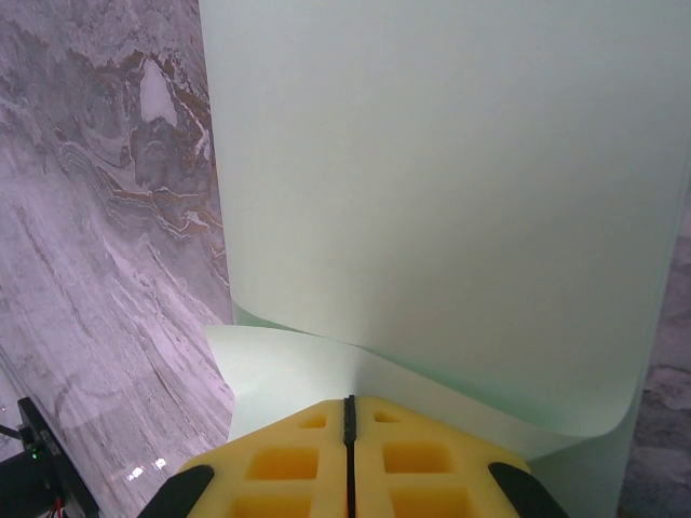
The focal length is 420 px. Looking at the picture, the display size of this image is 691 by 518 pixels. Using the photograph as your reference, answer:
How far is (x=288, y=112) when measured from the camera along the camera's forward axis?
87 millimetres

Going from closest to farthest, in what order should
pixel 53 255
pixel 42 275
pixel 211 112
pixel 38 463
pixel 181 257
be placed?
pixel 211 112 < pixel 181 257 < pixel 53 255 < pixel 42 275 < pixel 38 463

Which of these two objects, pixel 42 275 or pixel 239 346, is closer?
pixel 239 346

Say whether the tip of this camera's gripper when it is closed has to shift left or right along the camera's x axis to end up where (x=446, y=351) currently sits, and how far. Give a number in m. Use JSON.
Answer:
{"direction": "right", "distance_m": 0.017}

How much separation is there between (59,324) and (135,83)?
0.214m

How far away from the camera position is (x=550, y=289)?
0.061m

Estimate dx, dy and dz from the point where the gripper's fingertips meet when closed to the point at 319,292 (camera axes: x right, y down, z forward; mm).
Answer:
(-7, -28, 1)

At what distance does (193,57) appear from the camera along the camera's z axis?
10.5 cm

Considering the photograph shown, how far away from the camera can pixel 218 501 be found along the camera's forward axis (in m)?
0.055

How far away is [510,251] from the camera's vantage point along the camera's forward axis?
0.208 feet

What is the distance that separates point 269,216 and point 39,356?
36.5 centimetres

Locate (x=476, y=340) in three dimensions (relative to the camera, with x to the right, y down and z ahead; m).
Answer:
(0.022, 0.014, 0.071)

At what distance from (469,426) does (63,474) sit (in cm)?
43.7

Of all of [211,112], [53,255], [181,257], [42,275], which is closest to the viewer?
[211,112]

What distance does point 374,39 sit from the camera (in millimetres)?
70

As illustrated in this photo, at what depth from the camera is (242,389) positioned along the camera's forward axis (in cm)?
12.6

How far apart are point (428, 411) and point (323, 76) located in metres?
0.067

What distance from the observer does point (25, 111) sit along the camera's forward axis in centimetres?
21.1

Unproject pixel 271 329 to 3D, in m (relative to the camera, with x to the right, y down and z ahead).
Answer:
(-0.019, 0.018, 0.109)

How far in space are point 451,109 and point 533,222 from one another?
0.83 inches

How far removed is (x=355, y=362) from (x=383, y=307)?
0.017 m

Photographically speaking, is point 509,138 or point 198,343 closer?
point 509,138

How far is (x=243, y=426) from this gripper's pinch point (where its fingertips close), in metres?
0.054

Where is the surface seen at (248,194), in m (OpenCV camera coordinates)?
(-0.024, -0.016, 0.103)

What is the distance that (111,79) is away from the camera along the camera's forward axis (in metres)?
0.139

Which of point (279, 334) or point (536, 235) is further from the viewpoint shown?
point (279, 334)

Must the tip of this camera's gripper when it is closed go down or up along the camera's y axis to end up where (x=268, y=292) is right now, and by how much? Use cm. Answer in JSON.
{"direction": "up", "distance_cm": 2.7}
